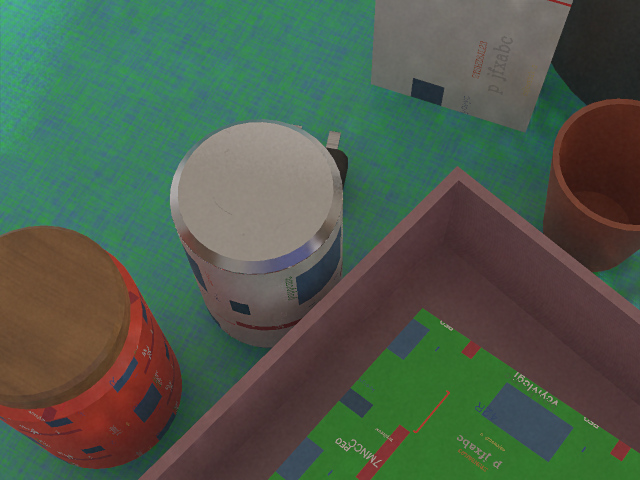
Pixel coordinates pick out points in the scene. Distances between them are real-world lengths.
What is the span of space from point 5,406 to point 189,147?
213mm

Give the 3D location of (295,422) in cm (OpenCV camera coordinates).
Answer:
(-1.2, 9.1, 45.4)

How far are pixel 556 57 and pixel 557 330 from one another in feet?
0.549

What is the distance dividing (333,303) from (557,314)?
0.396ft

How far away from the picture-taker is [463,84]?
50.3 cm

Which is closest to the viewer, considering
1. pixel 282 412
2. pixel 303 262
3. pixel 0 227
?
pixel 303 262

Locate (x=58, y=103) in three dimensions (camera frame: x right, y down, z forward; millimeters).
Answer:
(-153, -80, 536)

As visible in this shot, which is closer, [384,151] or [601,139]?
[601,139]

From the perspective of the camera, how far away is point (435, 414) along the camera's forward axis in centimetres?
38.5

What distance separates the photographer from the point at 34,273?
1.162ft

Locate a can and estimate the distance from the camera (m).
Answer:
[260, 225], 0.380 m

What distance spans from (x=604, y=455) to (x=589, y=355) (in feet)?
0.296

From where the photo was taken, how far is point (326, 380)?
462 millimetres

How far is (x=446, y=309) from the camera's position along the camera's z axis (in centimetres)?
47.6

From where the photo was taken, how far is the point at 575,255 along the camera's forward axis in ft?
1.539

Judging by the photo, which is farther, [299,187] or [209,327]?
[209,327]

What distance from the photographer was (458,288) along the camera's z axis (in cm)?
48.1

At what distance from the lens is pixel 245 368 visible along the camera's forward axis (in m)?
0.469
